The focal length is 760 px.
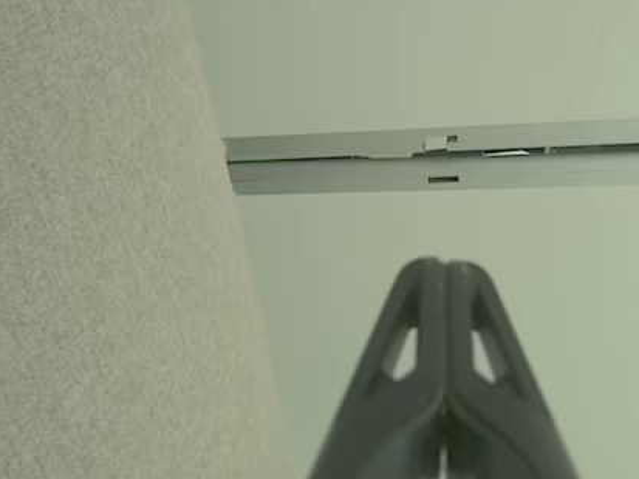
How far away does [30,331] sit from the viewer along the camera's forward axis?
0.859ft

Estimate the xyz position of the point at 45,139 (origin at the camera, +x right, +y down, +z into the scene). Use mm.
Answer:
(-94, -35, 273)

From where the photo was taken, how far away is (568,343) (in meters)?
0.93

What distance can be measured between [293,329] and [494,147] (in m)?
0.36

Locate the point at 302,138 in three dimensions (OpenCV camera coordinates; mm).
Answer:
(-18, -115, 860)

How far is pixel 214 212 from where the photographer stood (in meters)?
0.43

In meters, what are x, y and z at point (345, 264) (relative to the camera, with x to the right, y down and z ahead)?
(0.034, 0.031, 0.933)

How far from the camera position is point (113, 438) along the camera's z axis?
31.1 centimetres

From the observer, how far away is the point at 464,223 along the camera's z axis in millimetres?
875

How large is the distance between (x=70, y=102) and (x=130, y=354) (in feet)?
0.35

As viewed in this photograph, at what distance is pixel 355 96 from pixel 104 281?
55.7cm

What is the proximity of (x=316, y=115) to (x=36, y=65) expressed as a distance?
1.922ft

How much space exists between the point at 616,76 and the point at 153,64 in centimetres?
55.9

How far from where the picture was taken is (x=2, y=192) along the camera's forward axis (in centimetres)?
24.9

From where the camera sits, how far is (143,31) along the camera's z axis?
352 mm

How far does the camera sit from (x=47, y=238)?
271mm

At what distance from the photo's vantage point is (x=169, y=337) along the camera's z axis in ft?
1.20
